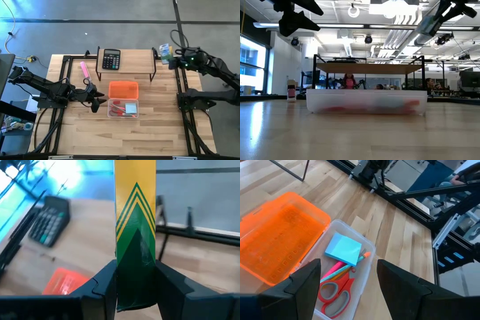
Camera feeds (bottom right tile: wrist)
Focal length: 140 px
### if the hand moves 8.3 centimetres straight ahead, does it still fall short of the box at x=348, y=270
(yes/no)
yes

